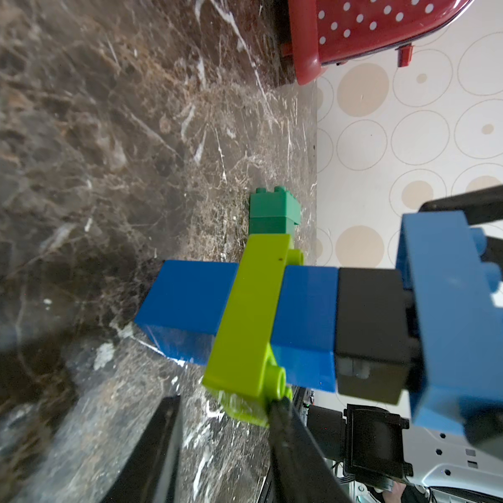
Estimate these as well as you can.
How wide is the blue brick at (304, 330), so I know how far to open the claw?
0.019 m
